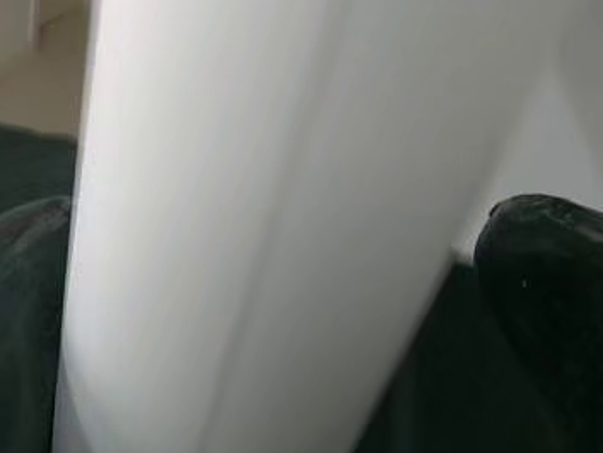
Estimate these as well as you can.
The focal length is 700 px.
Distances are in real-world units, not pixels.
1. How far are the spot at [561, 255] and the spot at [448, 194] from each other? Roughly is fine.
roughly 0.02 m
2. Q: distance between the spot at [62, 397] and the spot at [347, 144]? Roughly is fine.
roughly 0.04 m
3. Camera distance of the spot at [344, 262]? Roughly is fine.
roughly 0.06 m
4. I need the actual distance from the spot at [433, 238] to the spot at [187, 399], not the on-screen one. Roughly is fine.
roughly 0.03 m
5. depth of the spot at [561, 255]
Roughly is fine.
roughly 0.08 m
